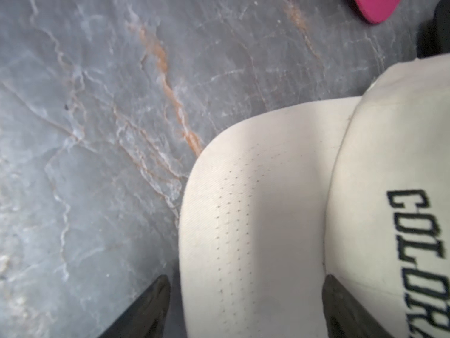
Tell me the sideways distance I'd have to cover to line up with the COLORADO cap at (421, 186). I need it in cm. 7.8 to the right
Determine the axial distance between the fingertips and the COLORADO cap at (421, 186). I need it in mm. 16
